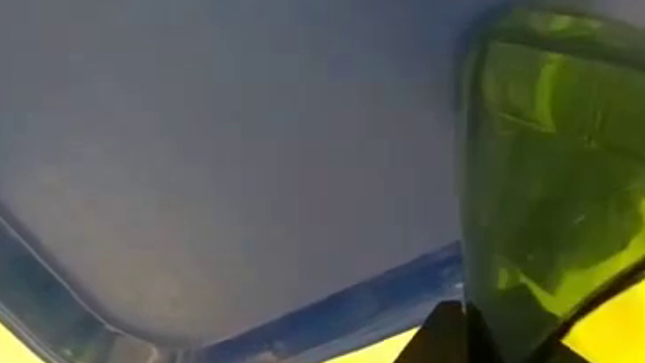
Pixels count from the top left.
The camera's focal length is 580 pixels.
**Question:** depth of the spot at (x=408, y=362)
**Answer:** 7.4 cm.

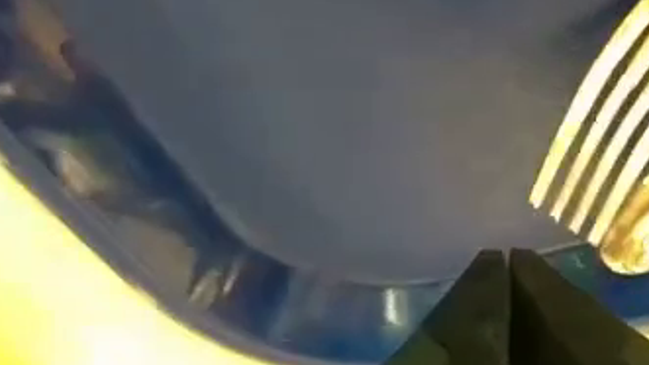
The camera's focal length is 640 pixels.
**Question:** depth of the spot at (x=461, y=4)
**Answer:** 12.1 cm.

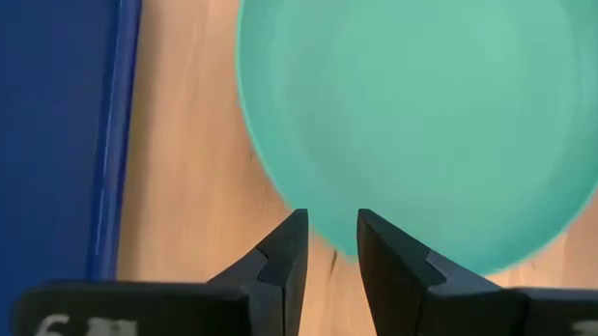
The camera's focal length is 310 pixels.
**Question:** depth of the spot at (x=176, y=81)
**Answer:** 18.4 cm.

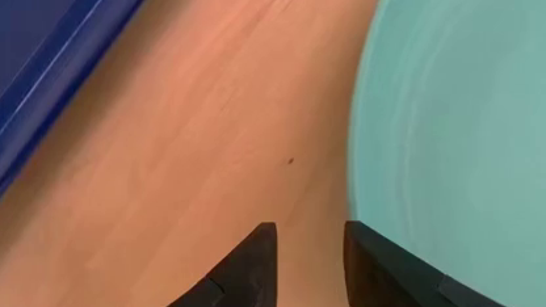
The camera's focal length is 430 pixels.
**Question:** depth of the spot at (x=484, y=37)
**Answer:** 16.4 cm.

